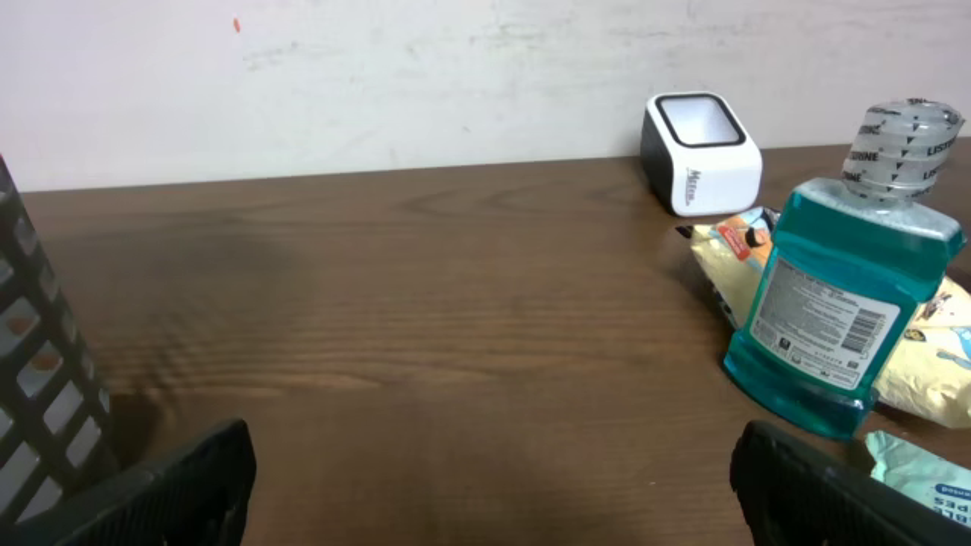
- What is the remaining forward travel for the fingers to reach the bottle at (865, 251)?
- Around 13.3 centimetres forward.
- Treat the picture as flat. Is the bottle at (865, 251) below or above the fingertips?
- In the picture, the bottle at (865, 251) is above the fingertips.
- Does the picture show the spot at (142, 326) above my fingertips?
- Yes.
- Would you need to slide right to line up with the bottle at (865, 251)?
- yes
